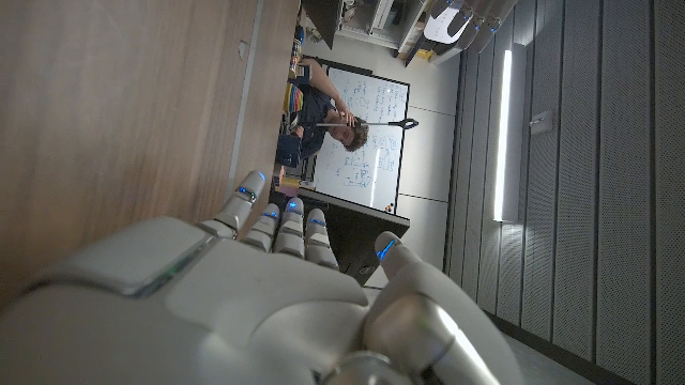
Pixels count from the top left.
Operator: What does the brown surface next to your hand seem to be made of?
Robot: It seems to be made of wood or a wood-look laminate.
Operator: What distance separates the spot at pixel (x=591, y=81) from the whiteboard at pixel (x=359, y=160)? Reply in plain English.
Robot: The vector from the spot at pixel (x=591, y=81) to the whiteboard at pixel (x=359, y=160) has a length of 1.48 m.
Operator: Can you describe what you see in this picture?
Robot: The view is turned sideways and shows a pale robotic hand with blue lights on its fingers beside a wood-look surface, with a person in dark clothing in front of a whiteboard covered in writing.
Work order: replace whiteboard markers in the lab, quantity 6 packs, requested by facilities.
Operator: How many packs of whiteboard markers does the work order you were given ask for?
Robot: The work order asks for 6 packs.
